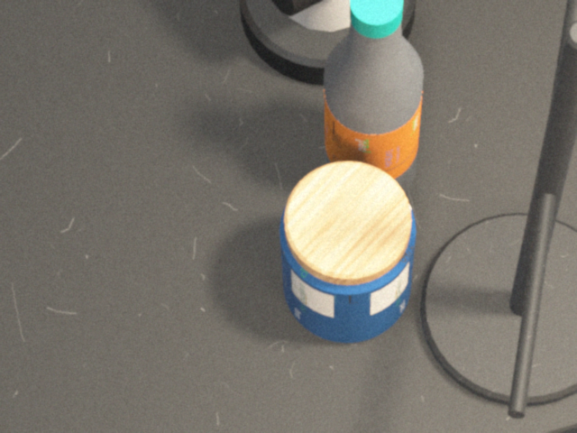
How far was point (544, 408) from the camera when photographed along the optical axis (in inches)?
54.44

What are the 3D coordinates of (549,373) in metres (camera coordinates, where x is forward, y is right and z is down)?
(1.377, 0.164, 0.098)

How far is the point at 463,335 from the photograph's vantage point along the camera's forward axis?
1.388 m

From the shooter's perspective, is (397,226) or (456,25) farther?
(456,25)

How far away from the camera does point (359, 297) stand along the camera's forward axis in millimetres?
1320

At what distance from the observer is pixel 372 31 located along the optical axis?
1.238m

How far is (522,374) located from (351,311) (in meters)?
0.213

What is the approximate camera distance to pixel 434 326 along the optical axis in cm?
139.0

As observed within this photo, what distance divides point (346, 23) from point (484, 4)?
0.356ft

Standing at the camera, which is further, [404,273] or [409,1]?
[409,1]

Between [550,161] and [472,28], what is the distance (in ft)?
1.089

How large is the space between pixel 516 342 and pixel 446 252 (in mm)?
75

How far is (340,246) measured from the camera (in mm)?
1305

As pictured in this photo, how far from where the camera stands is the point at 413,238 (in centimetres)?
132.6

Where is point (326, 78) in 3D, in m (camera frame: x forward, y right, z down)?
(1.317, 0.023, -0.083)

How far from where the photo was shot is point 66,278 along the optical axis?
4.669 feet
